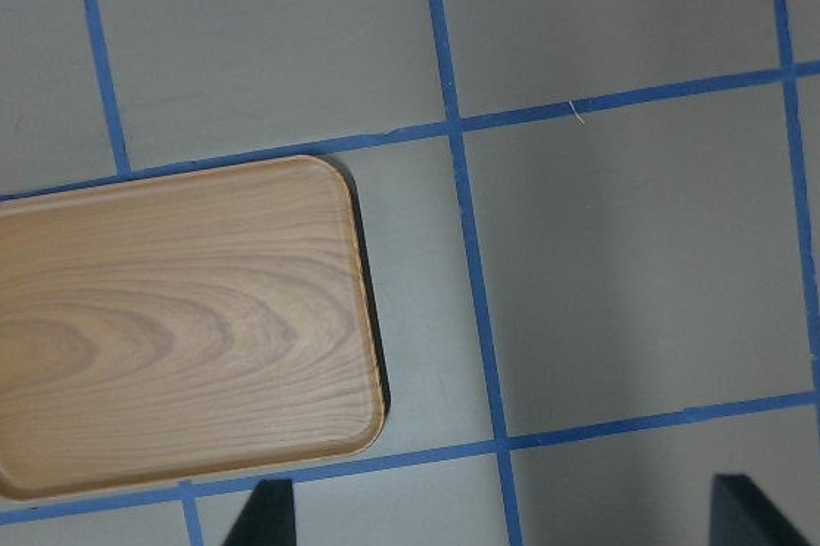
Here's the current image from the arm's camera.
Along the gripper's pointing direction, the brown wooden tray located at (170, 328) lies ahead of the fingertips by 13.5 in.
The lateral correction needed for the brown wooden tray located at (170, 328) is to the left.
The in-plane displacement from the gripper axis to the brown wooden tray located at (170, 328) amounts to 8.6 in left and 1.6 in down.
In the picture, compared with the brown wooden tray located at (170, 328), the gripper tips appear lower.
